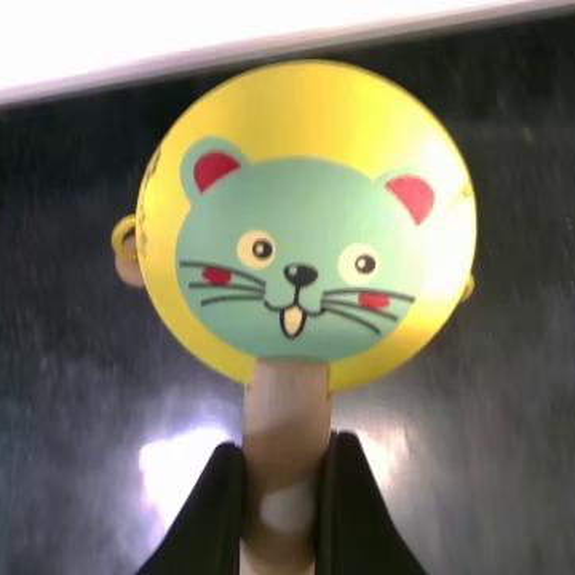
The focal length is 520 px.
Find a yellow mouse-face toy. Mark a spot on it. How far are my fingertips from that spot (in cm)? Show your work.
Where the fingertips would meet: at (240, 453), depth: about 9.9 cm
Yellow mouse-face toy: at (299, 229), depth: about 8.0 cm
Forward = object depth - fingertip depth = 8.0 - 9.9 = -1.9 cm
Right of the fingertips: about 0.9 cm
Down from the fingertips: about -4.0 cm
Distance = sqrt(forward^2 + right^2 + down^2) = sqrt((-1.9)^2 + 0.9^2 + (-4.0)^2) = 4.5 cm
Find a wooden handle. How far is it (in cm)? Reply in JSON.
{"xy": [285, 444], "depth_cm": 8.5}
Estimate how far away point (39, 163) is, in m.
0.237
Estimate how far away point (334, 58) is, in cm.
23.5
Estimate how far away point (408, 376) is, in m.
0.241
